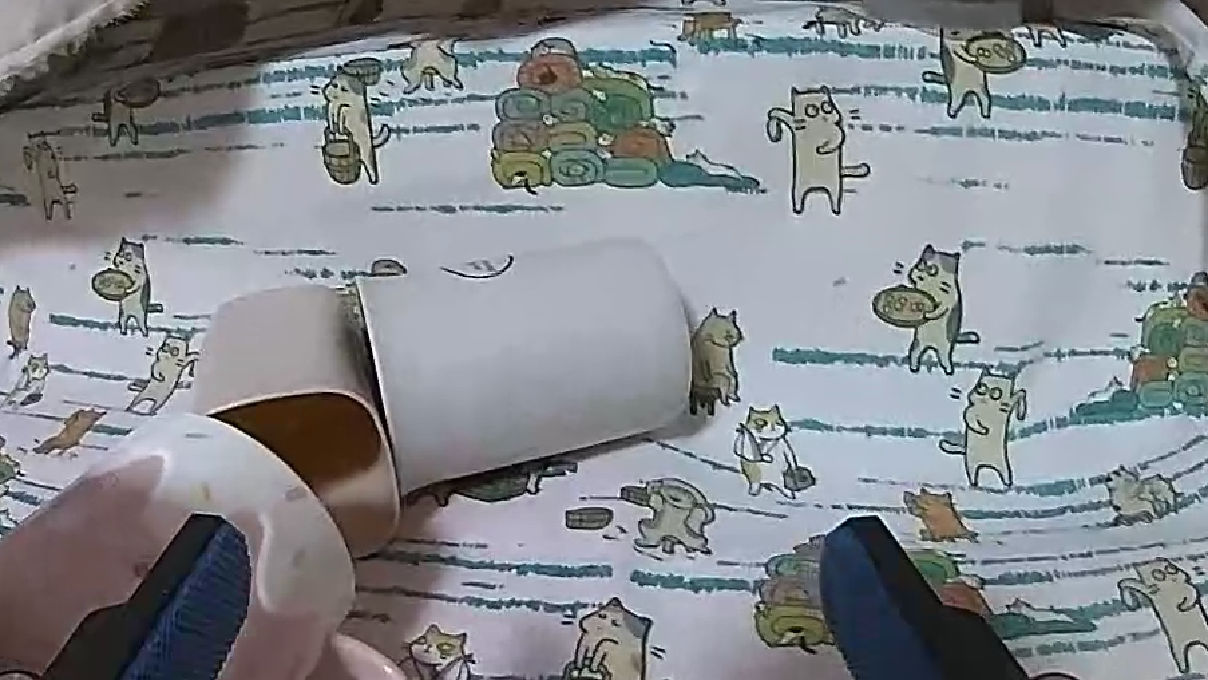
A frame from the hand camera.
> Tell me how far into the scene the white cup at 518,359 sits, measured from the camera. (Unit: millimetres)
275
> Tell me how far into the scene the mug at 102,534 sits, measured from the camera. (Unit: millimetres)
178
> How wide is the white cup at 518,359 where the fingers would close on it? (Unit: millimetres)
72
